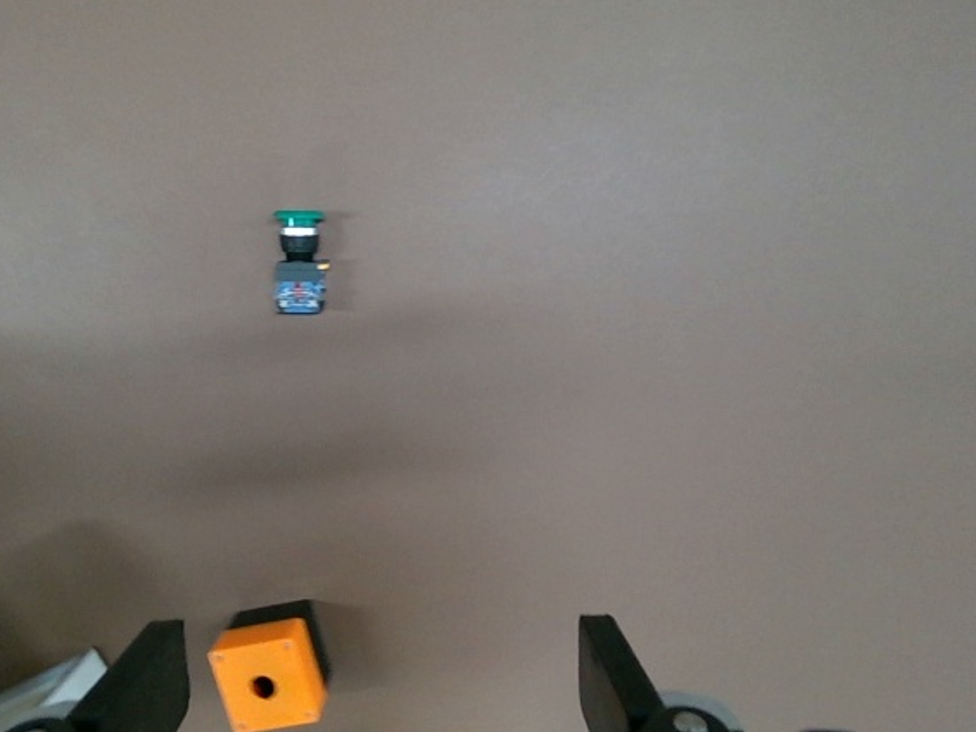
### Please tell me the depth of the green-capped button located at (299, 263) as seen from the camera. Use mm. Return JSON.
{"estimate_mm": 509}

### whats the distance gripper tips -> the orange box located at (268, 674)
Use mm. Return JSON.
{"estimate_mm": 431}

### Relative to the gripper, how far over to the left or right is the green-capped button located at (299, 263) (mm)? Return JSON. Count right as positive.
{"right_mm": -83}

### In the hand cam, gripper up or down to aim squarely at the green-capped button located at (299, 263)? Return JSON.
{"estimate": "up"}

